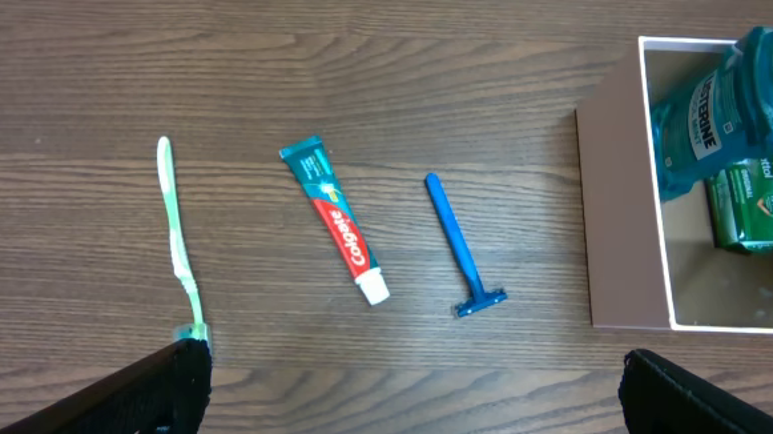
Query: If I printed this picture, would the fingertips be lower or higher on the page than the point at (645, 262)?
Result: The fingertips are lower in the picture.
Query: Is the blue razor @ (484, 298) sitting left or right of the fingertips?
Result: My answer: right.
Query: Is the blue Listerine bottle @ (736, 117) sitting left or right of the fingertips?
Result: My answer: right.
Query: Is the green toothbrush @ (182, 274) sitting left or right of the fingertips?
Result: My answer: left.
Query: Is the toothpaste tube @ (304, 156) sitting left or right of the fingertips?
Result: My answer: left.
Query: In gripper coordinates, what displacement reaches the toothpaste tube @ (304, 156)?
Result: The fingertips will meet the toothpaste tube @ (304, 156) after a gripper-frame move of 88 mm to the left, 41 mm down and 259 mm forward.
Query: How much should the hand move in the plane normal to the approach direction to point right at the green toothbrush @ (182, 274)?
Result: You'd move 173 mm to the left and 112 mm down.
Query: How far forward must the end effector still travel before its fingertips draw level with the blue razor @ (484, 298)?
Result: 194 mm along the approach axis.
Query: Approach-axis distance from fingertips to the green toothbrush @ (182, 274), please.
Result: Estimated 197 mm.
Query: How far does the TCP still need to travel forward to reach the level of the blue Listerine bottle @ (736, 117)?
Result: Still 179 mm.
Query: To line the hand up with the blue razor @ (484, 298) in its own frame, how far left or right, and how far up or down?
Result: To line the gripper up with the blue razor @ (484, 298) in its own frame, it should move 54 mm to the right and 131 mm down.
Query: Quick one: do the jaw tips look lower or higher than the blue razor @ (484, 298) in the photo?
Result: The jaw tips are lower in the photo.
